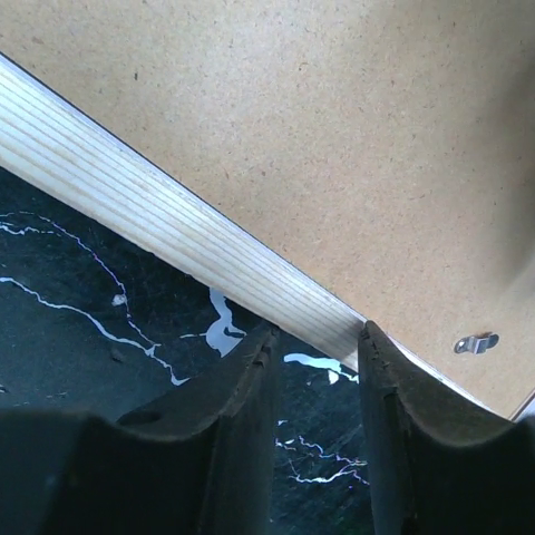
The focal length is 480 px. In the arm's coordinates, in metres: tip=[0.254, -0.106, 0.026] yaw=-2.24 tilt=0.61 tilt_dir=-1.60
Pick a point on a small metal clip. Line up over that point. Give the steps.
Small metal clip: at (474, 344)
Spot straight below the gripper: (314, 325)
Gap right in the picture ≈ 0.077 m
Gap up in the picture ≈ -0.037 m
Picture right, in the arm's axes = (cos(yaw), sin(yaw)) = (cos(-2.24), sin(-2.24)) = (-0.620, -0.784)
Picture up, in the arm's axes = (-sin(yaw), cos(yaw)) = (0.784, -0.620)
Move = gap right × picture right + gap up × picture up = 0.077 × (-0.620, -0.784) + (-0.037) × (0.784, -0.620) = (-0.077, -0.037) m
New position = tip + move = (0.254, -0.106) + (-0.077, -0.037) = (0.177, -0.143) m
Length of the move = √((-0.077)² + (-0.037)²) = 0.085 m
Lined up to begin with (within 0.02 m)? 0.085 ≥ 0.02, so no
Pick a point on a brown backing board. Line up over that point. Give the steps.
Brown backing board: at (385, 128)
Spot straight below the gripper: (314, 325)
Gap right in the picture ≈ 0.023 m
Gap up in the picture ≈ 0.059 m
Picture right, in the arm's axes = (cos(yaw), sin(yaw)) = (cos(-2.24), sin(-2.24)) = (-0.620, -0.784)
Picture up, in the arm's axes = (-sin(yaw), cos(yaw)) = (0.784, -0.620)
Move = gap right × picture right + gap up × picture up = 0.023 × (-0.620, -0.784) + 0.059 × (0.784, -0.620) = (0.032, -0.055) m
New position = tip + move = (0.254, -0.106) + (0.032, -0.055) = (0.286, -0.161) m
Length of the move = √(0.032² + (-0.055)²) = 0.064 m
Lined up to begin with (within 0.02 m)? 0.064 ≥ 0.02, so no
